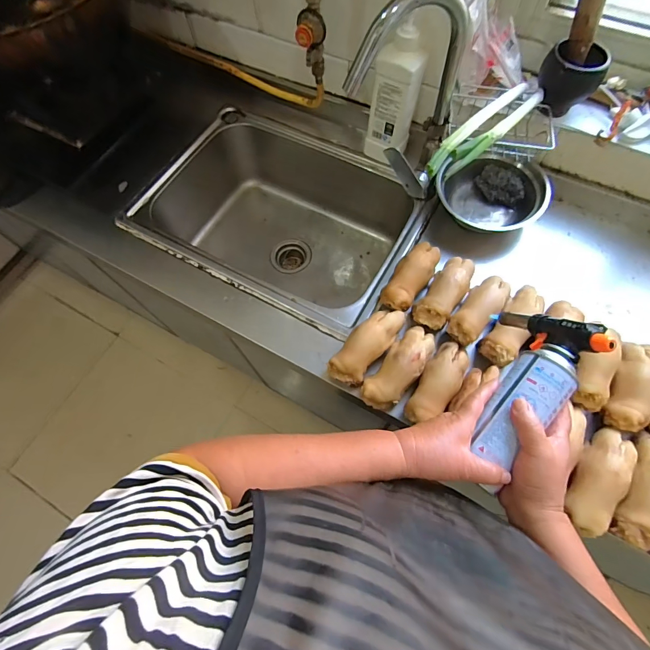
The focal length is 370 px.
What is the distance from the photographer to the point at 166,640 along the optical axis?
0.166m

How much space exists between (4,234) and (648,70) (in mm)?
1839

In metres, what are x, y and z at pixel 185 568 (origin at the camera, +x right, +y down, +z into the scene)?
(-0.078, 0.137, 0.209)

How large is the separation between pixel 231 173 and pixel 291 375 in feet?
2.028

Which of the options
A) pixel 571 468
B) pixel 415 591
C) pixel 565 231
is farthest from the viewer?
pixel 565 231

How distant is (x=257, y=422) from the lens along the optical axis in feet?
4.343

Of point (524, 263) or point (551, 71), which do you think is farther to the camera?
point (524, 263)

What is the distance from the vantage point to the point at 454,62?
561 millimetres

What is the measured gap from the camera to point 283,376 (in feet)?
4.006

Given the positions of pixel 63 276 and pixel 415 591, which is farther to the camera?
pixel 63 276

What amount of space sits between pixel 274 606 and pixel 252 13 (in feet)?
3.317

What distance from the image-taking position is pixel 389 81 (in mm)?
689

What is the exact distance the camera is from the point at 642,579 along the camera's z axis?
1042 mm

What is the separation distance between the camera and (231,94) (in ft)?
3.158

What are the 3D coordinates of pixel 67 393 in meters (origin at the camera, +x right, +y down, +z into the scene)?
(-0.935, 0.251, 1.359)

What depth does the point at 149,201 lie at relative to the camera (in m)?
0.810

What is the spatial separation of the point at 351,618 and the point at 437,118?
2.304 ft

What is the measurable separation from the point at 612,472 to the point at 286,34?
972mm

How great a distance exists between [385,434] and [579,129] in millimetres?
682

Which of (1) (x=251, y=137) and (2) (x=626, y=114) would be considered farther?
(1) (x=251, y=137)

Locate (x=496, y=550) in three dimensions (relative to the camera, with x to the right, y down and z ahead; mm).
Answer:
(142, 187, 308)

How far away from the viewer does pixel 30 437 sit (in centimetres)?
130.0

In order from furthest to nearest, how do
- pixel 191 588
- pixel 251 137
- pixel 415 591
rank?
pixel 251 137
pixel 415 591
pixel 191 588
